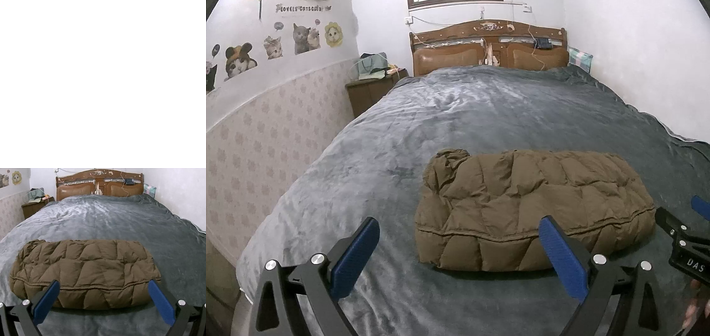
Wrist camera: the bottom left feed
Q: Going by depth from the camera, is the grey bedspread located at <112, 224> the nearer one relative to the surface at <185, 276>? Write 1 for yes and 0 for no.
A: 0
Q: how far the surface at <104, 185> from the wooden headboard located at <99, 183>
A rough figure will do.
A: 9 cm
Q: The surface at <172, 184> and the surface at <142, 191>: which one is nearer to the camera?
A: That's the surface at <172, 184>.
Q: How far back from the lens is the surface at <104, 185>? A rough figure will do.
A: Estimated at 187 cm.
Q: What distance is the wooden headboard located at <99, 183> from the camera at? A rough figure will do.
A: It's 187 cm away.
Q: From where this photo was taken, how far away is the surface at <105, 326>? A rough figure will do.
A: About 23 cm.
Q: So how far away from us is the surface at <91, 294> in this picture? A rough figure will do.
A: Depth: 22 cm.
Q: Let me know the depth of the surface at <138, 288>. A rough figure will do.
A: Close to 23 cm.
